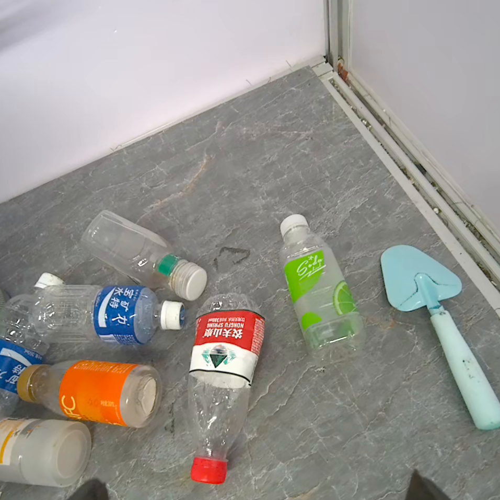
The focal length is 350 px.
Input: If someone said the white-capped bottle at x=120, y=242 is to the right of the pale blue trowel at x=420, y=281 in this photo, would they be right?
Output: no
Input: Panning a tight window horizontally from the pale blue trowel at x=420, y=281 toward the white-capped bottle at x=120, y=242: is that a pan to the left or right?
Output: left
